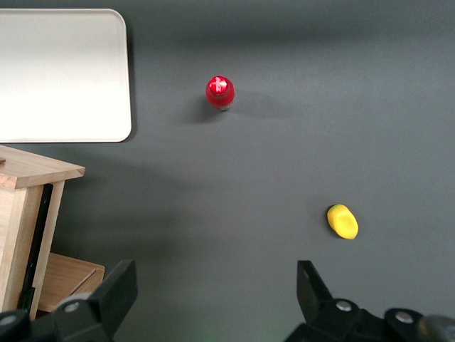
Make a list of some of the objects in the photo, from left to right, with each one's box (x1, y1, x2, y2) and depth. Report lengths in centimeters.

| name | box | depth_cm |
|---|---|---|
| white tray | [0, 9, 131, 142] | 58.0 |
| wooden box | [0, 146, 85, 318] | 34.1 |
| red bottle | [205, 76, 235, 111] | 42.5 |
| yellow oval object | [327, 204, 358, 239] | 58.8 |

